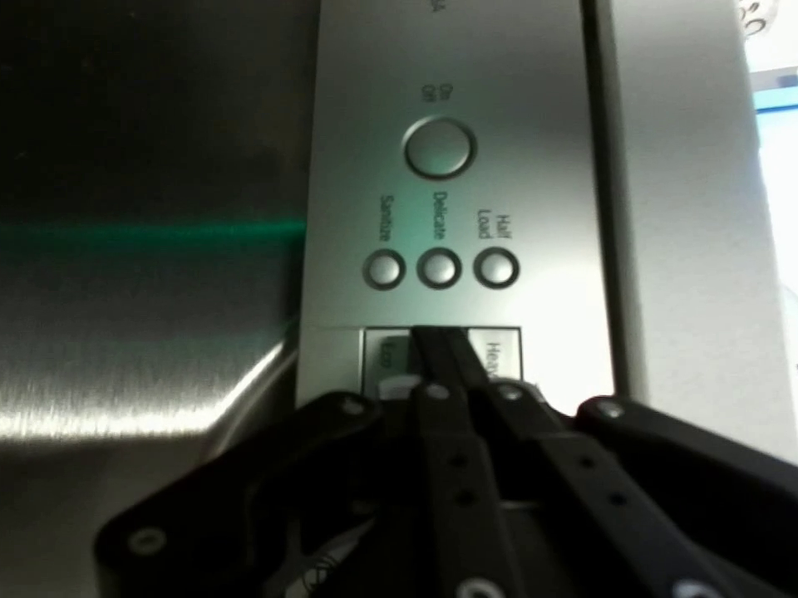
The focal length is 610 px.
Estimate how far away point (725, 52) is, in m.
0.194
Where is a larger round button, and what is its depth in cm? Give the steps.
Position in the image: (440, 144)
Edge pixels: (406, 149), (473, 149)
Size in pixels = 473 − 406 = 67 px
True size ≈ 2.1 cm
Distance = focal length × true size ÷ size in pixels = 610 × 2.1 ÷ 67 = 19.1 cm
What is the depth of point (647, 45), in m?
0.201
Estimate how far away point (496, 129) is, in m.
0.196
